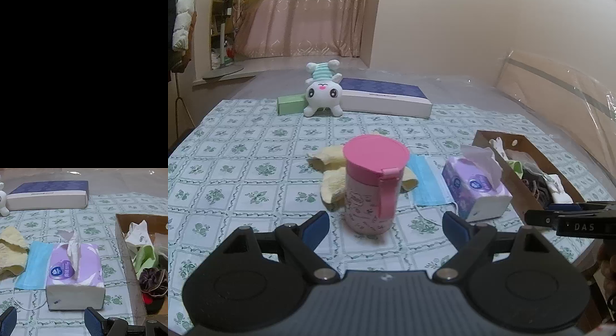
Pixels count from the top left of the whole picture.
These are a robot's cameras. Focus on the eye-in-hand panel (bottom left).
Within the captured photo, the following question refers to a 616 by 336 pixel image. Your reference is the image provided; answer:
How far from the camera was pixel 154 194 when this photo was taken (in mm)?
891

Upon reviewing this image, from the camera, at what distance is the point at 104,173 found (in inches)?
50.30

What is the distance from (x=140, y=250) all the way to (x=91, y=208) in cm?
35.8

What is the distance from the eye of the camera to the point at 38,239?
517 millimetres

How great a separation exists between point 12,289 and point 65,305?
0.439 feet

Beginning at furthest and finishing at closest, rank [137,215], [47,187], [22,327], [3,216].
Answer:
[47,187] > [3,216] > [137,215] > [22,327]

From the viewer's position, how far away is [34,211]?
2.269 ft

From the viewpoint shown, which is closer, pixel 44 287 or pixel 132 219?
pixel 44 287

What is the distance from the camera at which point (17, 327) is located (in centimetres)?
27.6

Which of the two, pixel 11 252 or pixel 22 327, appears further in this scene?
pixel 11 252

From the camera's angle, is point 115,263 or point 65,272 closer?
point 65,272

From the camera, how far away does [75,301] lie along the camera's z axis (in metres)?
0.295

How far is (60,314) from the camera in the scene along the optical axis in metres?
0.303

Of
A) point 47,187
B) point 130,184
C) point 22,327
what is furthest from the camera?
point 130,184

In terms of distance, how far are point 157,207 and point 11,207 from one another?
2.114 feet

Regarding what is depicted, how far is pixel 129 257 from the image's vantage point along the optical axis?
13.57 inches

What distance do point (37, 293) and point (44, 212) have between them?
413mm

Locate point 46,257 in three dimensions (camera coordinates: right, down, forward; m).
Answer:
(-0.094, 0.014, 0.443)

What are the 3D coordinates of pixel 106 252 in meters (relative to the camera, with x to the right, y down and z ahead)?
(0.059, 0.000, 0.463)

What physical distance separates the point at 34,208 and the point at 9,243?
0.302 meters

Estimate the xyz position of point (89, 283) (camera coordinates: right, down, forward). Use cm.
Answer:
(0.9, 5.0, 28.0)

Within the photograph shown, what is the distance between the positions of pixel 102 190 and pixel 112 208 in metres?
0.252

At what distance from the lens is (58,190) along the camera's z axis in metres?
0.727
